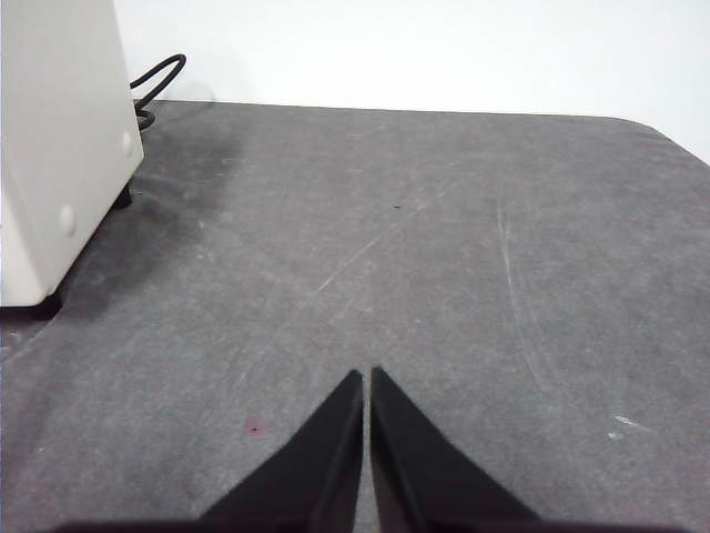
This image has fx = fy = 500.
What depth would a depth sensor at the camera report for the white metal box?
300 millimeters.
